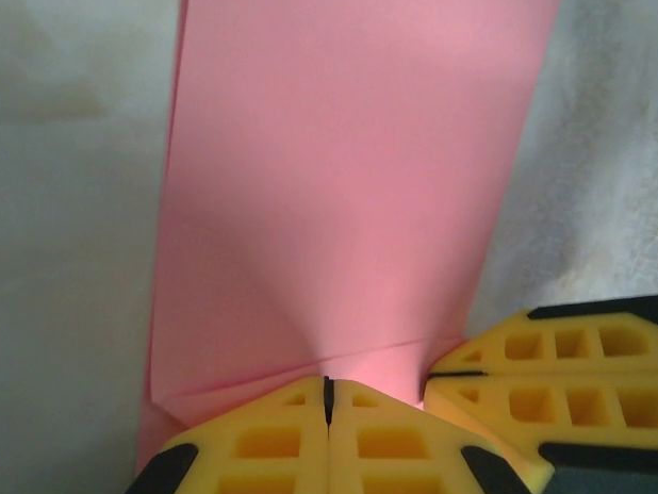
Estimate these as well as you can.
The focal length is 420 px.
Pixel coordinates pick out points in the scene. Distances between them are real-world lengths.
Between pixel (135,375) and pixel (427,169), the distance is 7.7 cm.
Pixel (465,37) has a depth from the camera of 9.9 cm.
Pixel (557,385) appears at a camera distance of 10.5 cm.
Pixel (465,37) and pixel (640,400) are 9.5 cm apart.
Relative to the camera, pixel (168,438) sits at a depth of 7.5 cm.
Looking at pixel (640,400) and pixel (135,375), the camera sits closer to pixel (135,375).
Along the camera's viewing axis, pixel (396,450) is 7.3 cm out.
